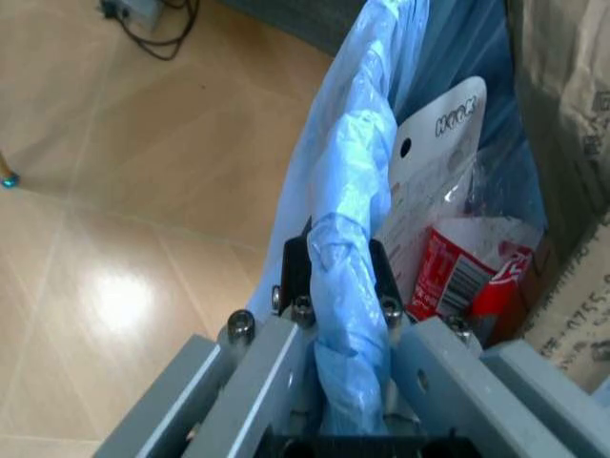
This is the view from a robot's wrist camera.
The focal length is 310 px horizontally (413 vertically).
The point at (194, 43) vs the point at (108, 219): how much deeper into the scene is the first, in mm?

approximately 187 mm

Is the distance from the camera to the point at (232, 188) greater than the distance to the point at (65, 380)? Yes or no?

yes

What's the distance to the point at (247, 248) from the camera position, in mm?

approximately 910 mm

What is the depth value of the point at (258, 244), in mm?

approximately 922 mm

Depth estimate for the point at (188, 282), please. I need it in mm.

approximately 840 mm

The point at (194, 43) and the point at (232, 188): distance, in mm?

approximately 388 mm

